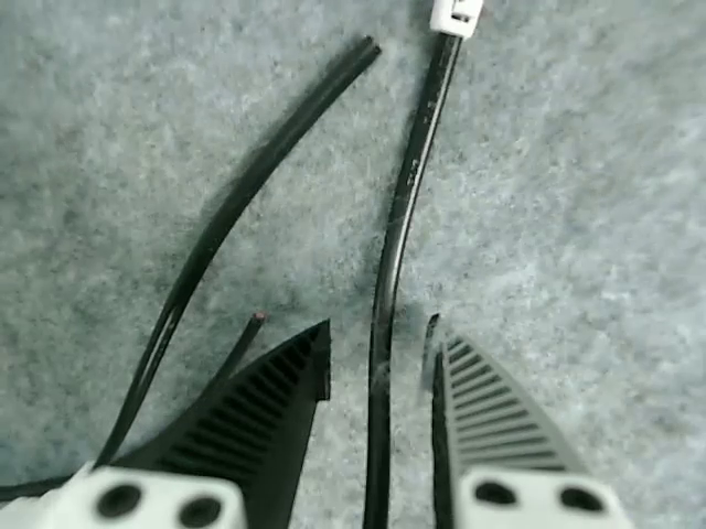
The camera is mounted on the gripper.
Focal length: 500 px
The surface at <84, 411> sits 14.7 cm from the camera.
Measured from the camera, the farther of the surface at <589, 195> and the surface at <195, 475> is the surface at <589, 195>.
The picture puts the grey desk @ <596, 165> at a depth of 11.5 cm.
As the crow flies, the grey desk @ <596, 165> to the surface at <359, 433> is 9.3 cm.
The distance from the camera to the surface at <359, 433> is 14.1 cm.
Taking depth into account, the surface at <195, 475> and the surface at <84, 411> are 8.6 cm apart.
